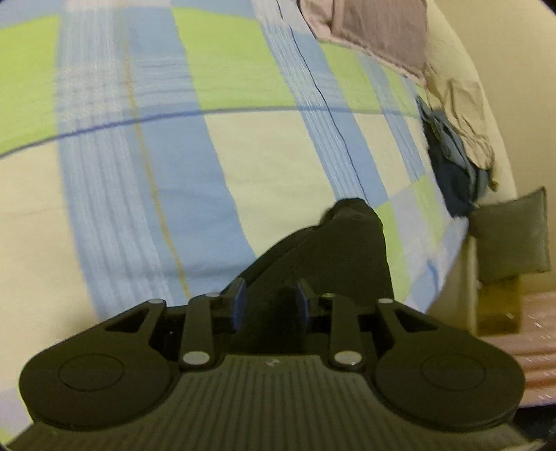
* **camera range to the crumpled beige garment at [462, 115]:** 715 millimetres
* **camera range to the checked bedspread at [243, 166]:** 252 millimetres
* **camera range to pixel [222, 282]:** 211 millimetres
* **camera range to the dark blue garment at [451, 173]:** 612 millimetres
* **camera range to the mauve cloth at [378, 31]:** 510 millimetres
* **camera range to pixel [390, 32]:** 544 millimetres
